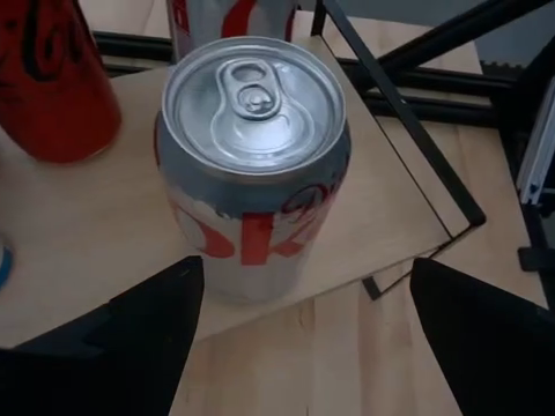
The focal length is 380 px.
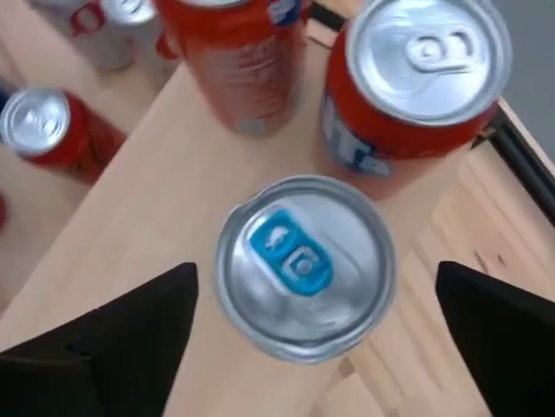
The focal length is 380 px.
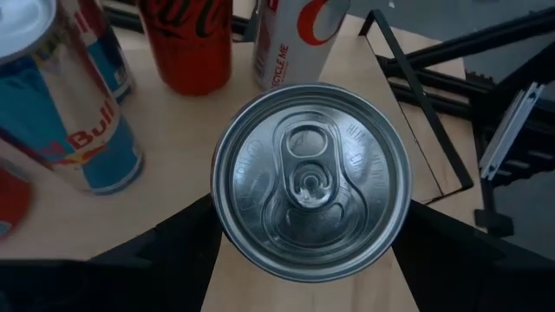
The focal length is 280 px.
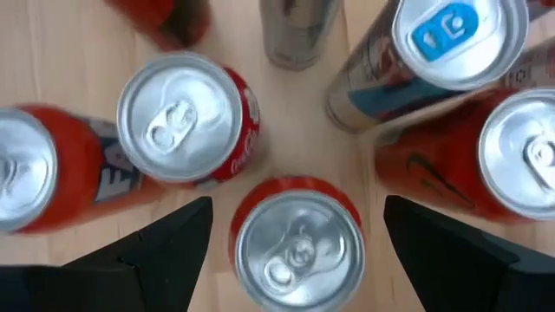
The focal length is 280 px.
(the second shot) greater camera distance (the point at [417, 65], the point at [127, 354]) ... The point at [417, 65]
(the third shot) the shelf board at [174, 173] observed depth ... 22.2 centimetres
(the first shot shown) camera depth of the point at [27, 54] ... 15.9 centimetres
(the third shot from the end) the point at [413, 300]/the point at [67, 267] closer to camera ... The point at [67, 267]
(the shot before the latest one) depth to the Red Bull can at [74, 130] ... 13.2 centimetres
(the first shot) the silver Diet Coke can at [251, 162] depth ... 9.8 centimetres
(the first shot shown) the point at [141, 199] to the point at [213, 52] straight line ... 14.1 centimetres
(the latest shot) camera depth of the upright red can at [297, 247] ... 11.6 centimetres
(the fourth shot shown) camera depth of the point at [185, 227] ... 8.1 centimetres
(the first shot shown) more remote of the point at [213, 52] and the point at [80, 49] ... The point at [80, 49]
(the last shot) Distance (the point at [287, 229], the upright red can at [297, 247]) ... 0.9 centimetres
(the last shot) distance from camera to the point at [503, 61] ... 10.4 centimetres
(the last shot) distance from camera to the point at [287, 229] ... 11.6 centimetres
